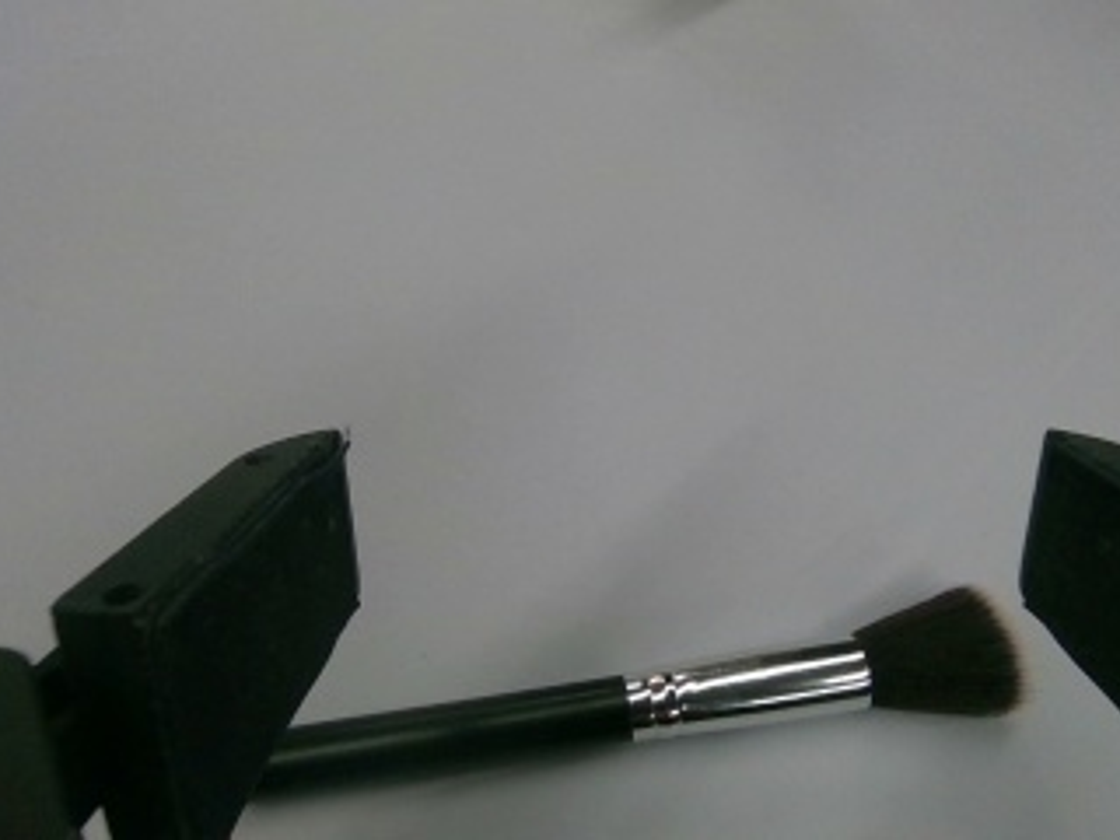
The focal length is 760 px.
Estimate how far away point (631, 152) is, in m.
0.251
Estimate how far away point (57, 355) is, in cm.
19.8
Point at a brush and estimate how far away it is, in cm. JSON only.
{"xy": [925, 659], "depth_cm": 14.9}
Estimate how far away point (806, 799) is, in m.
0.142
